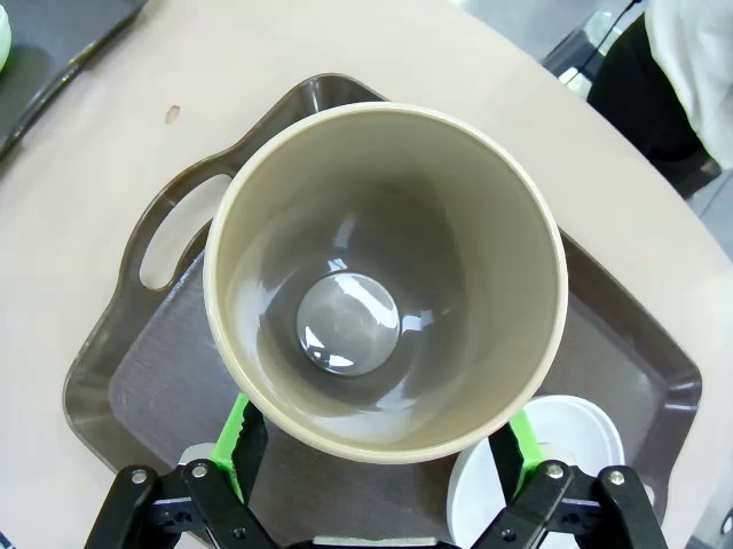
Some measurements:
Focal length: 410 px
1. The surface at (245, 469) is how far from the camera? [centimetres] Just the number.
11
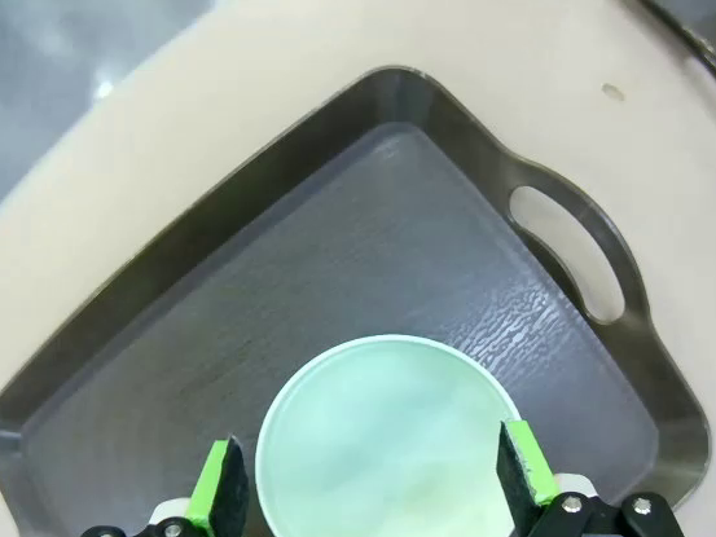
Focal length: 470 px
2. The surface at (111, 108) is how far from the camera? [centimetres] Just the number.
31
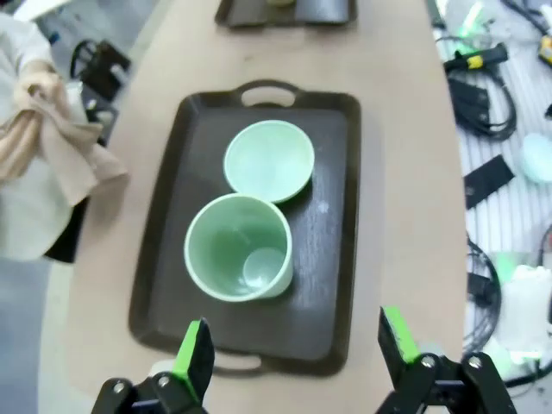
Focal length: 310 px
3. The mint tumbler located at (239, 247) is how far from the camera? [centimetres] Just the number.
36
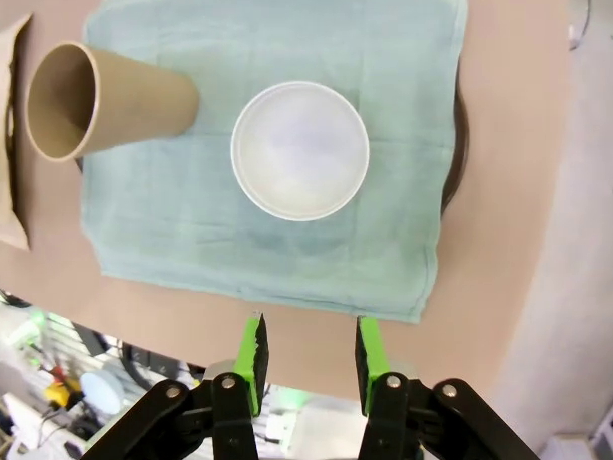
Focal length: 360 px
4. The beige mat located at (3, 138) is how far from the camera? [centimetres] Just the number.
38
